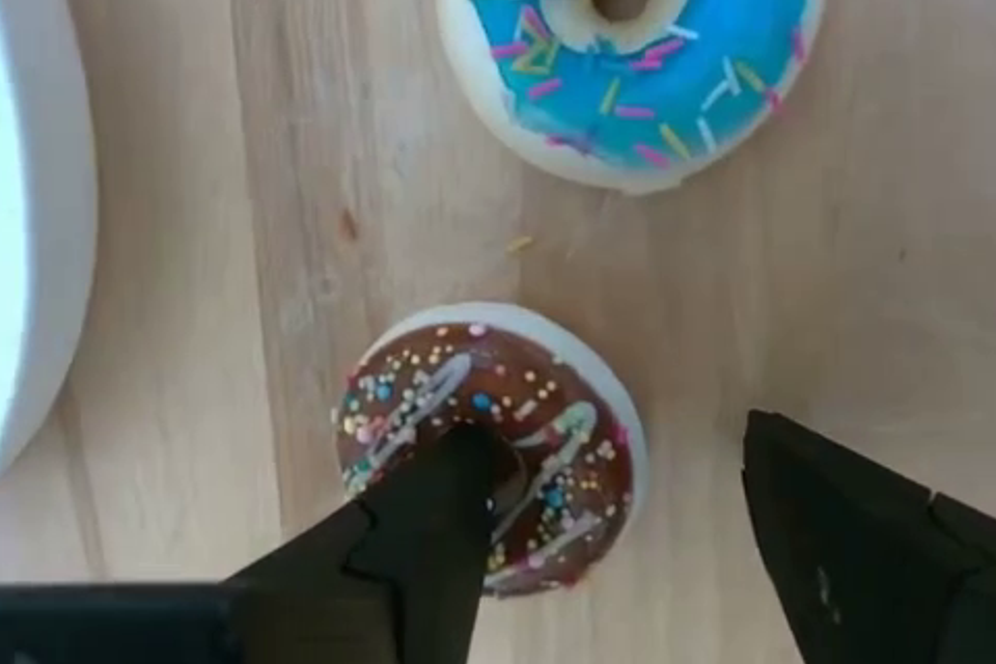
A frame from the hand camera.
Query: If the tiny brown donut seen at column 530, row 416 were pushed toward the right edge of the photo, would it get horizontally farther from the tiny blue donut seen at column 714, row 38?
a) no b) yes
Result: a)
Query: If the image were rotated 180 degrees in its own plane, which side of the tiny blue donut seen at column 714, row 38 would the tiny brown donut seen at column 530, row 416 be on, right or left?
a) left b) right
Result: b)
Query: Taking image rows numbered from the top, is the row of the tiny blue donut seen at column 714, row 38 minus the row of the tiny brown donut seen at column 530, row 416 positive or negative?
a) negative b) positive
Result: a)
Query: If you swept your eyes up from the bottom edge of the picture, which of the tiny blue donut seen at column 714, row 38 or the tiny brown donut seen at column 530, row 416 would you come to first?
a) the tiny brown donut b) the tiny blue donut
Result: a)
